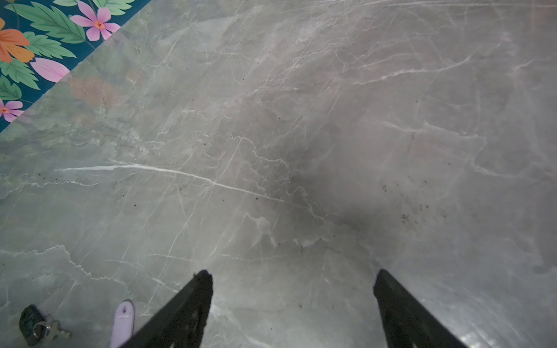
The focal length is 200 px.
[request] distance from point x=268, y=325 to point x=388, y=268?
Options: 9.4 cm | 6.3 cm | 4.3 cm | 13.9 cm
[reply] 9.4 cm
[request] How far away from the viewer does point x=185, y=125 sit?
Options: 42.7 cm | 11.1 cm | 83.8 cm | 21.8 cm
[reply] 21.8 cm
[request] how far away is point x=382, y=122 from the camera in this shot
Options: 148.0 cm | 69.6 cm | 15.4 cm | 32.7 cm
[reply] 15.4 cm
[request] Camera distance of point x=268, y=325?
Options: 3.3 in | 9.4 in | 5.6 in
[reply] 5.6 in
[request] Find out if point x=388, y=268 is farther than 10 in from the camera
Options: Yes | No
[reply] No
